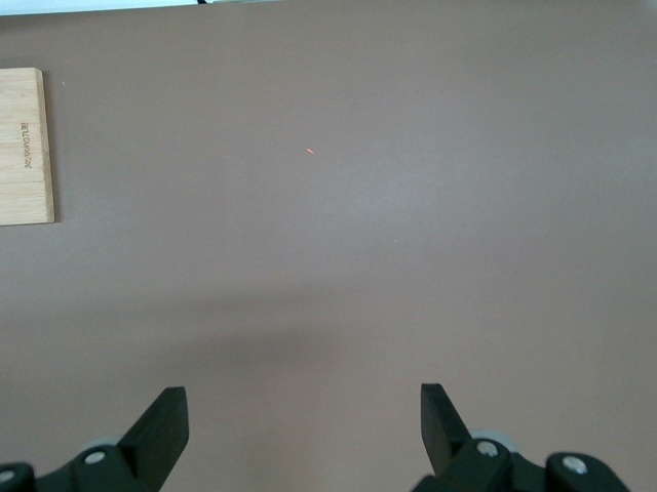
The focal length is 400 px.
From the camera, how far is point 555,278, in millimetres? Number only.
631
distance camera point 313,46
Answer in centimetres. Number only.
61.6
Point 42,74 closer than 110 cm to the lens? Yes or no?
yes
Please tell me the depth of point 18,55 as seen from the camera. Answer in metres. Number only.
0.619
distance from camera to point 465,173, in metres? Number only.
0.624
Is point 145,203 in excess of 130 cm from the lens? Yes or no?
no
